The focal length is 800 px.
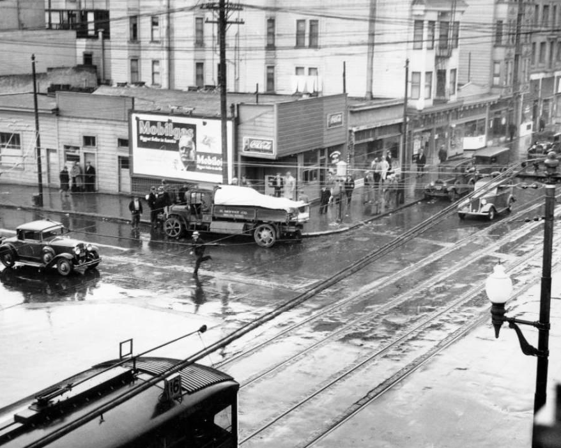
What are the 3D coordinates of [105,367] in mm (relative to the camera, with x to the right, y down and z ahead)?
(-1867, 1523, 8440)

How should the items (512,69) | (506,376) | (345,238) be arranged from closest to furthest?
1. (506,376)
2. (345,238)
3. (512,69)

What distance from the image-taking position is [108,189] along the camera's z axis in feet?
114

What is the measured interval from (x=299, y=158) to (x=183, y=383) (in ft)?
82.6

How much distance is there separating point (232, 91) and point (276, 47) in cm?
385

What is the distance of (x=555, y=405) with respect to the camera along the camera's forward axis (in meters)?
2.18

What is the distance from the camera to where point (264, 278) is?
21.8 m

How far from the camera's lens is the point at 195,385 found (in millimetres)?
8561

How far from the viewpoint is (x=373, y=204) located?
107ft

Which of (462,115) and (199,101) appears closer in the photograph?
(199,101)

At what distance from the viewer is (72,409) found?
6.87m

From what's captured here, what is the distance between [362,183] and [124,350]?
22465 millimetres

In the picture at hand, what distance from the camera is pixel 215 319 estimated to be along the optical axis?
17517 millimetres

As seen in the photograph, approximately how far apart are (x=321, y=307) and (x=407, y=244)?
305 inches

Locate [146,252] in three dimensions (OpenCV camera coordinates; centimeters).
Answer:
(-414, 87, 2460)

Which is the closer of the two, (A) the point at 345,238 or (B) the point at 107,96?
(A) the point at 345,238

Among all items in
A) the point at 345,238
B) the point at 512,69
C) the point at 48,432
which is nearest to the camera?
the point at 48,432

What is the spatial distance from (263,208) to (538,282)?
29.9 ft

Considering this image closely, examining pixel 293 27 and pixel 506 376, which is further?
pixel 293 27

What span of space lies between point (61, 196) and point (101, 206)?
2.80 m

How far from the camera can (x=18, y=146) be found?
3780 cm

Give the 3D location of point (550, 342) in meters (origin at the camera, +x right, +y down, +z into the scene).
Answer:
(5.72, 2.52, 17.01)

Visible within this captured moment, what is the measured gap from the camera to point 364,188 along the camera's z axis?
35199mm
